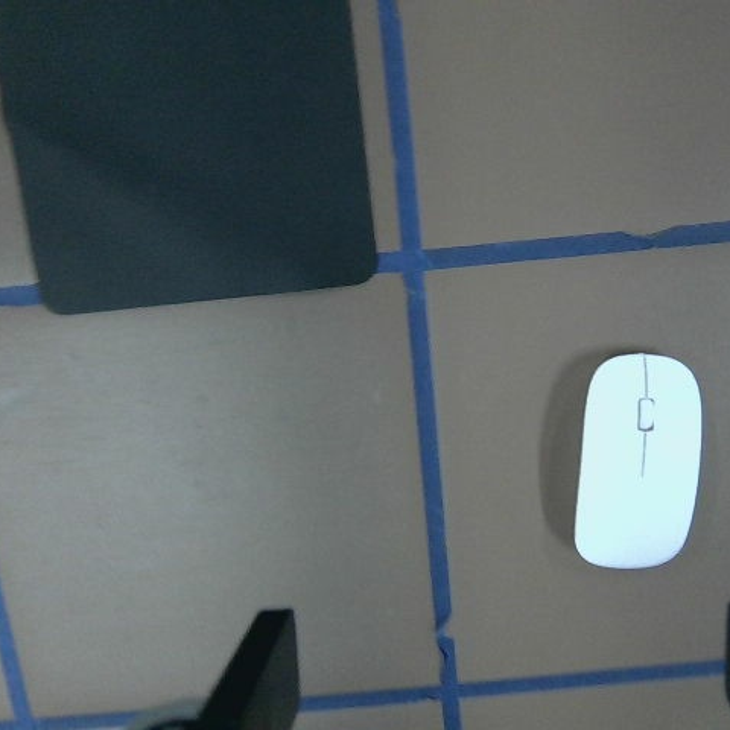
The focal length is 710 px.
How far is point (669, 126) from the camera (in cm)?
33.1
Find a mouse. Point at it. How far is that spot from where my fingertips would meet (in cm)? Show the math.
Where the fingertips would meet: pixel (506, 619), depth ≈ 16.0 cm
Mouse: pixel (642, 414), depth ≈ 34.7 cm
Forward = object depth - fingertip depth = 34.7 - 16.0 = 18.7 cm
Right of the fingertips ≈ 8.0 cm
Down from the fingertips ≈ -3.3 cm
Total distance = √(forward² + right² + down²) = √(18.7² + 8.0² + (-3.3)²) = 20.6 cm
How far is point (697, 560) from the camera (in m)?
0.381
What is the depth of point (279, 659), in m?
0.131
